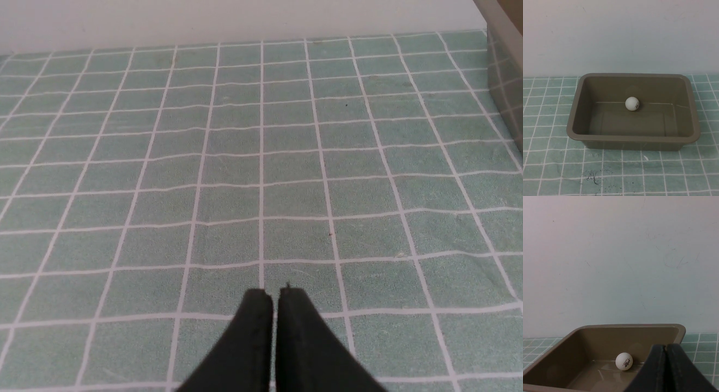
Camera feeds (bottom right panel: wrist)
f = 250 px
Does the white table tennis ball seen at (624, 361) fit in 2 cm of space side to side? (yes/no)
No.
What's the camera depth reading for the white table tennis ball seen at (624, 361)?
56.8 cm.
